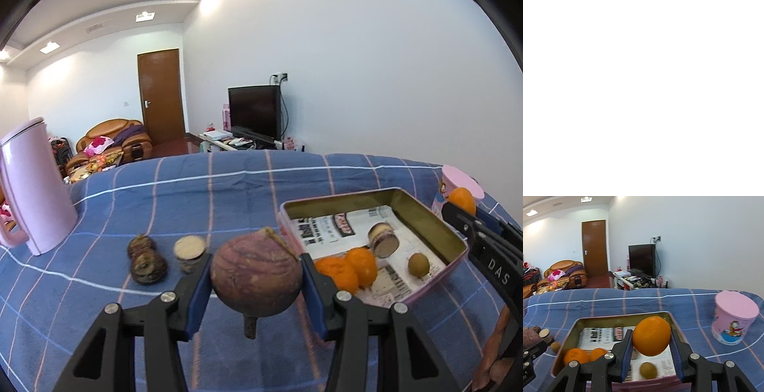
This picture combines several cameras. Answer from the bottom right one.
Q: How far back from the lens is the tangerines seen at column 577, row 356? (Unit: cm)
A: 14.9
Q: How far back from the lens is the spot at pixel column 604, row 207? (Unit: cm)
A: 349.2
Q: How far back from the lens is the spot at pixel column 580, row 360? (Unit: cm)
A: 14.7
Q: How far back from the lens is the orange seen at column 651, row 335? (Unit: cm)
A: 9.9
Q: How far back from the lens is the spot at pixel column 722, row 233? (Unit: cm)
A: 75.2
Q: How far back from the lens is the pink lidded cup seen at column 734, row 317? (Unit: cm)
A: 16.5
